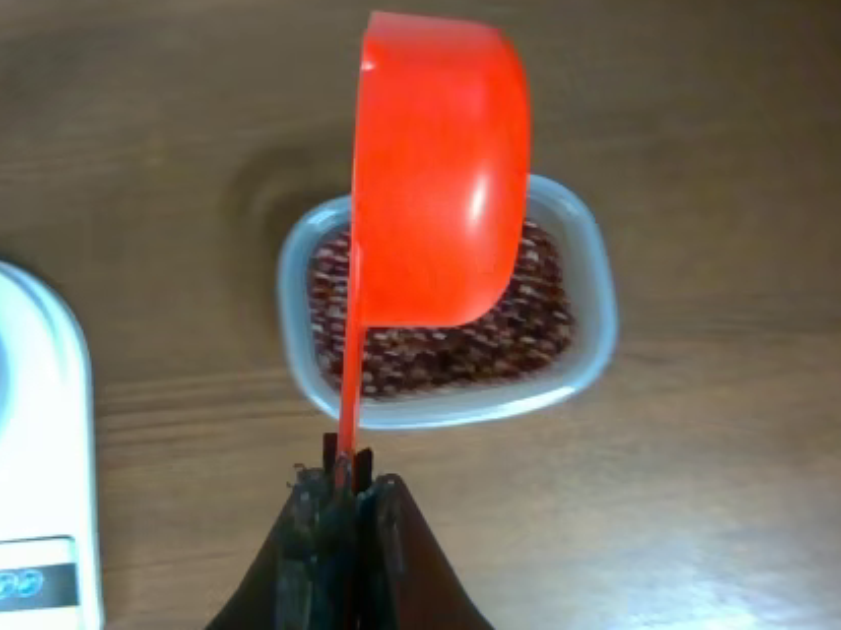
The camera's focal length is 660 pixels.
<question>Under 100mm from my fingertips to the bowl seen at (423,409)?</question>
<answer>no</answer>
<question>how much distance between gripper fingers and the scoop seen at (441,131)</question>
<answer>0.056m</answer>
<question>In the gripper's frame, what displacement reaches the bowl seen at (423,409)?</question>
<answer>0.028m to the right, then 0.125m down, then 0.189m forward</answer>
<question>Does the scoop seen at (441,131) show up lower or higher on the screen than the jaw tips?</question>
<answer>higher</answer>
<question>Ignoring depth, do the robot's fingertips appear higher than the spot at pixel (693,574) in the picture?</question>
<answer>yes</answer>
